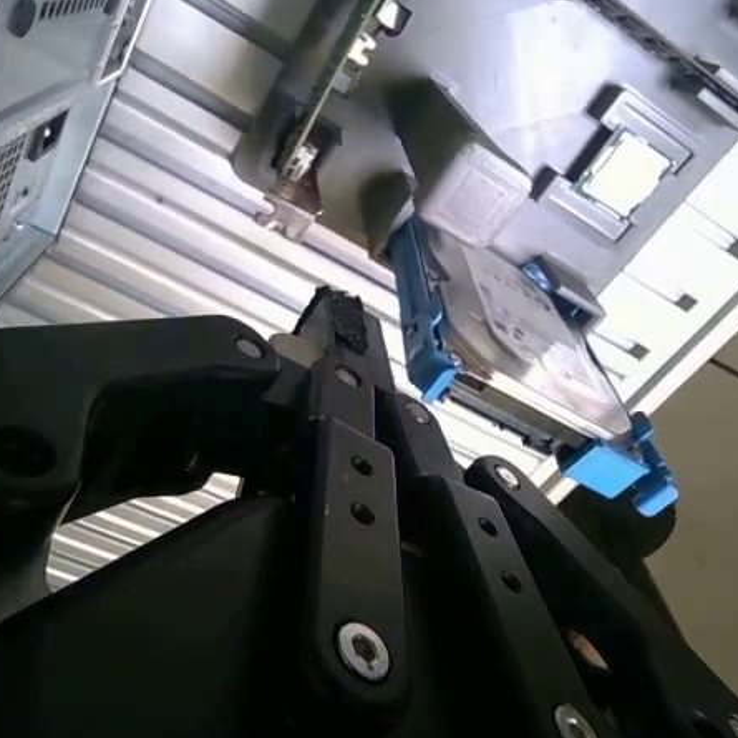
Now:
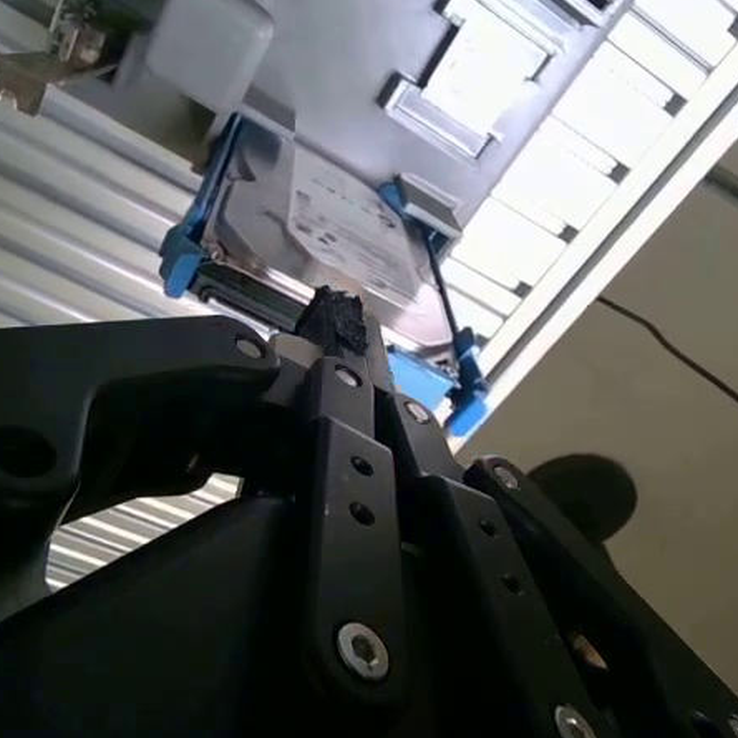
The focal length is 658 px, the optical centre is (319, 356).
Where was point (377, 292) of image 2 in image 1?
[567, 384]
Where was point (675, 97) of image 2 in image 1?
out of view
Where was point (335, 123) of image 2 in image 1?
hidden
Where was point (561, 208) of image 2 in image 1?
[684, 281]
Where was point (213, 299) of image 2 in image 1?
[451, 401]
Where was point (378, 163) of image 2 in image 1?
[524, 245]
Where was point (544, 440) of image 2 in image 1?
hidden
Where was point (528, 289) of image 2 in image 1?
[645, 351]
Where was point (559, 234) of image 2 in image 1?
[678, 303]
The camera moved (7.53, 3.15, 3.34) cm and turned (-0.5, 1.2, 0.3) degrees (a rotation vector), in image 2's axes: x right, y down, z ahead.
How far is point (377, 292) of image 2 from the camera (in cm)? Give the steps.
Same point in image 1: (567, 384)
Lens distortion: small
Without the rotation = (567, 384) rotated by (0.5, -1.2, -0.3) degrees = (551, 377)
Parallax in x = 551 − 377 = 174 px
Pixels from centre = 551 − 319 = 232 px
Depth = (focal length × move right − pixels from centre × move ahead) / parallax = (658 × 7.53 − 232 × 3.34) / 174 = (4954.74 − 774.88) / 174 = 4179.86 / 174 = 24.0 cm
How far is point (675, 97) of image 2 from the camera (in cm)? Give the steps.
Same point in image 1: out of view, so can't triangulate
Estimated depth ≈ 32.3 cm
